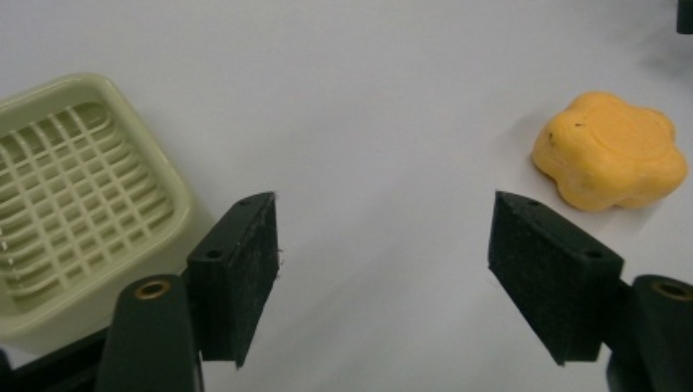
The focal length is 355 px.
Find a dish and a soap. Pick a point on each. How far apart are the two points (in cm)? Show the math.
Dish: at (84, 197), depth ≈ 16.2 cm
Soap: at (614, 151), depth ≈ 16.3 cm
Difference in the image plane ≈ 24.6 cm
Depth difference = 16.3 − 16.2 = 0.1 cm
Distance = √(difference in the image plane² + depth difference²) = √(24.6² + 0.1²) = 24.6 cm
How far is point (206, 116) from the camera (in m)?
0.212
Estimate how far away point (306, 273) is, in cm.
16.3
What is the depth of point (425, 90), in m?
0.230
